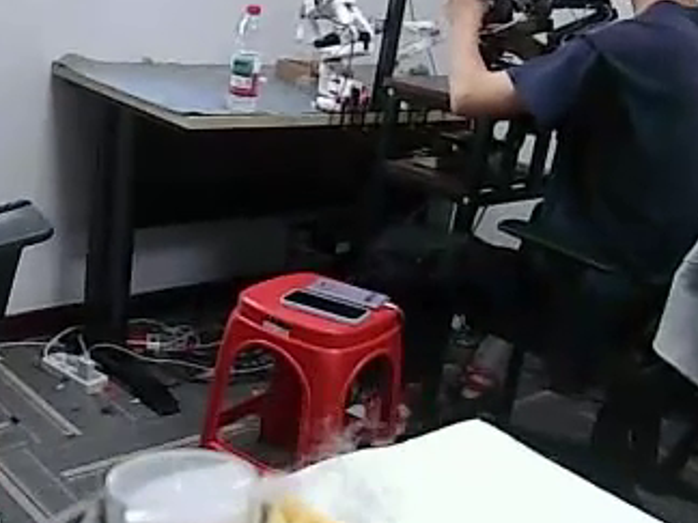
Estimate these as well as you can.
Q1. If I'm looking through this camera, how far away is the surface at [406, 74]? Measure in m. Round it. Leave out the unit.
A1. 2.2

Q2. Give me the range from the camera to the surface at [188, 41]. Measure in m. Round it. Leave out the unit.
A2. 2.6

Q3. How far from the camera would you say the surface at [410, 108] is? Measure in m. Round it. Leave out the unit.
A3. 2.2

Q4. Find which of the surface at [694, 102] and the surface at [130, 263] lies farther from the camera.
A4. surface at [130, 263]

Q5. The surface at [410, 108] to the surface at [130, 263], how far? Measure in m. Round it. Leave out the unit.
A5. 0.8

Q6. Checking: how far is the surface at [46, 177] from my camera right now? Measure in m. Round it. Leave out the unit.
A6. 2.4

Q7. how far between the surface at [46, 177] and the surface at [694, 102]
Measure in m. Round it. Leave out the unit.
A7. 1.5

Q8. Estimate depth: the surface at [128, 13]. Measure in m. Round it. Leave out the unit.
A8. 2.4

